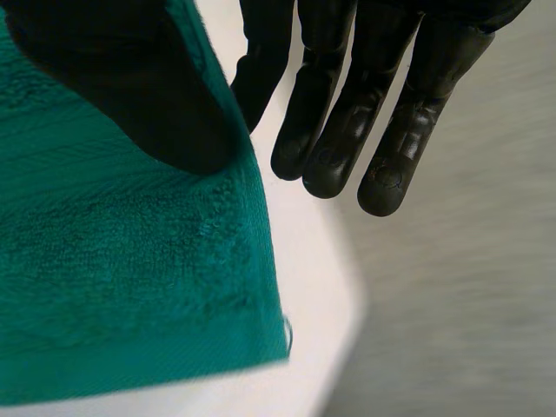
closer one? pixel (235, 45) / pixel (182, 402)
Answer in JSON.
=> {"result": "pixel (182, 402)"}
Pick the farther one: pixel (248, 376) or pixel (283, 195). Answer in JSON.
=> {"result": "pixel (283, 195)"}
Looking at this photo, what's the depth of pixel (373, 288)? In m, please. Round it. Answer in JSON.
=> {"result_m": 0.70}
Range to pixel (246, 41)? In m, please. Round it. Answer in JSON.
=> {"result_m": 0.62}
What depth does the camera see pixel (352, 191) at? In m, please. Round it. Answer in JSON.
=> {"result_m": 0.65}
